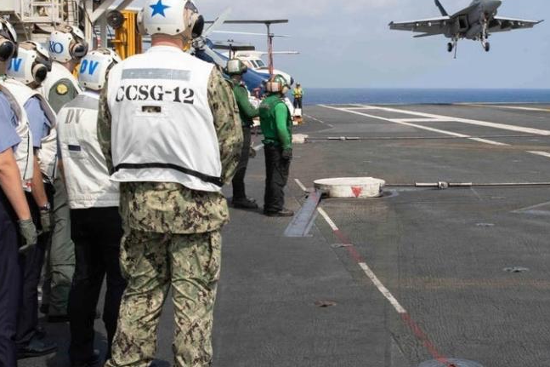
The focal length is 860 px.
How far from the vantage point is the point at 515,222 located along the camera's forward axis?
429 inches

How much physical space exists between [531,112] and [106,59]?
42.1m

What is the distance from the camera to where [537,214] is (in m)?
11.5

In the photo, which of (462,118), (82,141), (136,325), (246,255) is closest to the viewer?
(136,325)

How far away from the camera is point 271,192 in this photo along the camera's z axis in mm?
11769

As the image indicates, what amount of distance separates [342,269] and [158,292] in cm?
396

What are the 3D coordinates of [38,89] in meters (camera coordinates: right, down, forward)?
(-2.09, -0.83, 7.61)

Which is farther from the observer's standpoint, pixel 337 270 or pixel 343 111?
pixel 343 111

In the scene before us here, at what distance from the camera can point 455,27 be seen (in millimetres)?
63888

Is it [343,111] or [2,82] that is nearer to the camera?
[2,82]

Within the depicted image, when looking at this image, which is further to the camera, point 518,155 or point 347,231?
point 518,155

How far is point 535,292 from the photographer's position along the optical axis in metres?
7.26

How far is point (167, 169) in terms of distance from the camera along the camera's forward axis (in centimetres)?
435

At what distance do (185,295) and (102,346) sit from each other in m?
1.85

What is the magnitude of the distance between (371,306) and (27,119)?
3.11 metres

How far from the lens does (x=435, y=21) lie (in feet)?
219

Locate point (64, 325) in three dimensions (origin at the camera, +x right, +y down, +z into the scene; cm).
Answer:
(-162, 109, 662)

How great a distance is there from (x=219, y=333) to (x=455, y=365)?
1.72m

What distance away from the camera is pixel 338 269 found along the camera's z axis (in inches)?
326

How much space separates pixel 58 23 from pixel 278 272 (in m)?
12.3

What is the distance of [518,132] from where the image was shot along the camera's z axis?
2884cm

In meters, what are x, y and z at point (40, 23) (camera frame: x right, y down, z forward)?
(-5.00, -3.40, 18.26)

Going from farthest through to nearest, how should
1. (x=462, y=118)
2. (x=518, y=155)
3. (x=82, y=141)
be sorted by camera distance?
(x=462, y=118) > (x=518, y=155) > (x=82, y=141)
